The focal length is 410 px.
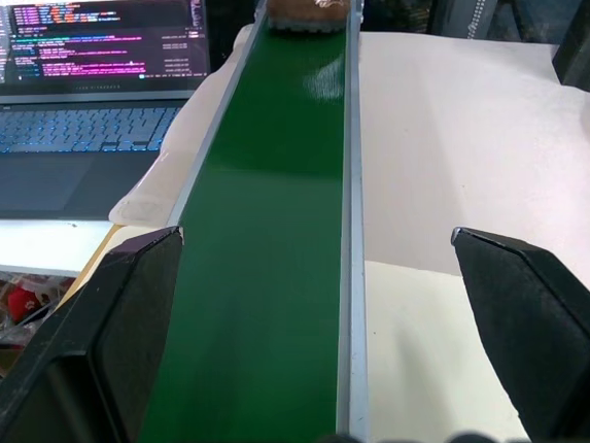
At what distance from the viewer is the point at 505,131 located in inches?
13.52

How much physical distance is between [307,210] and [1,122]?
503 millimetres

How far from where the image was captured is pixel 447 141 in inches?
13.15

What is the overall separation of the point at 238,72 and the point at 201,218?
13.3cm

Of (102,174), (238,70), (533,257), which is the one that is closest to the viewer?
(533,257)

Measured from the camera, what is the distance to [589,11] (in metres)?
0.36

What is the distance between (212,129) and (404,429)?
6.88 inches

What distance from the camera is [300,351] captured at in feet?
0.43

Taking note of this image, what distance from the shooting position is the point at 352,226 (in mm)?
171

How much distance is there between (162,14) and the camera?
0.48 metres

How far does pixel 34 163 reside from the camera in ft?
1.43

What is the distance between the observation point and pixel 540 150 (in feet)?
1.07

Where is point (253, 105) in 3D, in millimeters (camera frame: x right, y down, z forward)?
(-24, -68, 238)

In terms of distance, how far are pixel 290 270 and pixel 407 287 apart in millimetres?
105

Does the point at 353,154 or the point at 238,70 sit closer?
the point at 353,154

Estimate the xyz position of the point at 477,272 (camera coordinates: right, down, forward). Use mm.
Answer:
(43, 12, 96)

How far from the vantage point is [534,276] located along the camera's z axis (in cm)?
7.5

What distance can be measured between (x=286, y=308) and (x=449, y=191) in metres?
0.20

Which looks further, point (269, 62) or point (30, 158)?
point (30, 158)

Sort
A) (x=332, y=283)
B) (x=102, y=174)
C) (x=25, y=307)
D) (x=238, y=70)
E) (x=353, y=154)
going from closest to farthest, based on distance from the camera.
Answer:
(x=332, y=283), (x=353, y=154), (x=238, y=70), (x=102, y=174), (x=25, y=307)

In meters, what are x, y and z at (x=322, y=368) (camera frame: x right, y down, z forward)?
(0.009, 0.046, 0.128)

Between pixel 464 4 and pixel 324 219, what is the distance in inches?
23.58

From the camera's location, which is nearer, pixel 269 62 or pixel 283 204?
pixel 283 204
